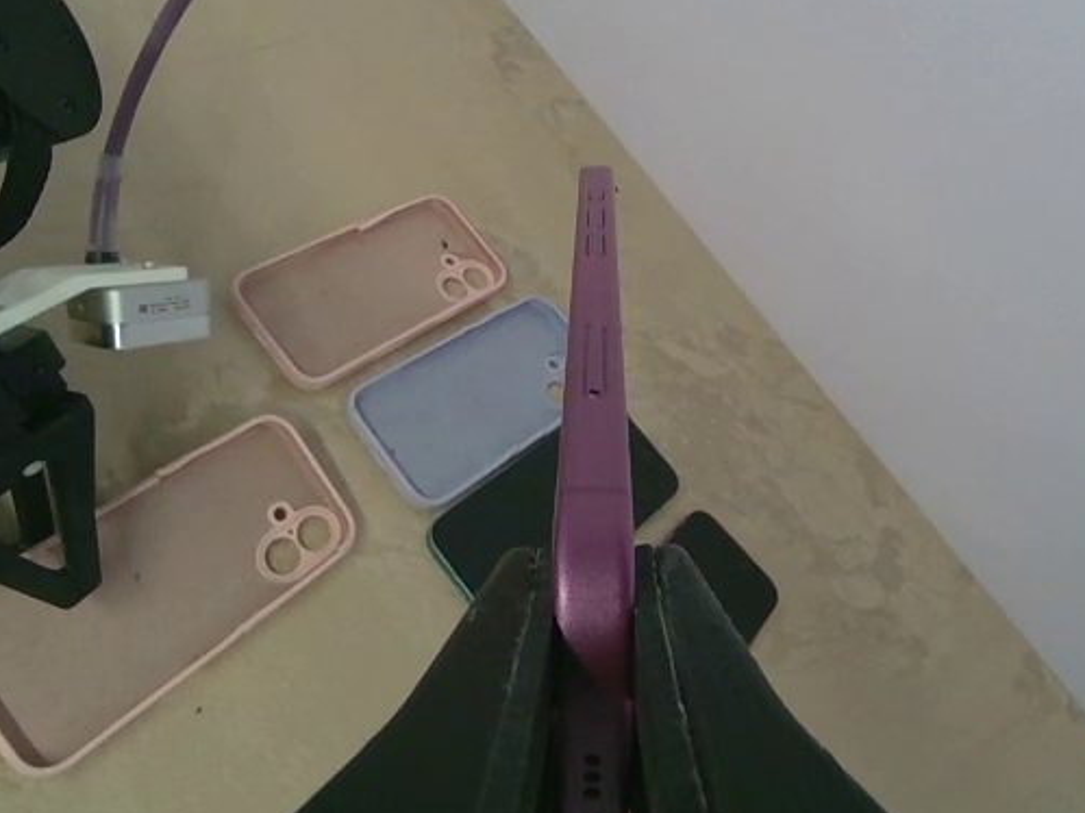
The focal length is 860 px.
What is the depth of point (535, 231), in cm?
57.1
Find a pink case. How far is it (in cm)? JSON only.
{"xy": [209, 544], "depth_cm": 37.1}
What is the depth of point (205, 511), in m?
0.377
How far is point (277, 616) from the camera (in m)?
0.371
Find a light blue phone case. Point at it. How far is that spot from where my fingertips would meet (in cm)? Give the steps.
Where the fingertips would meet: at (595, 595), depth ≈ 9.6 cm
Light blue phone case: at (462, 407), depth ≈ 46.7 cm
Forward = object depth - fingertip depth = 46.7 - 9.6 = 37.1 cm
Right of the fingertips ≈ -7.1 cm
Down from the fingertips ≈ 2.6 cm
Distance = √(forward² + right² + down²) = √(37.1² + (-7.1)² + 2.6²) = 37.9 cm
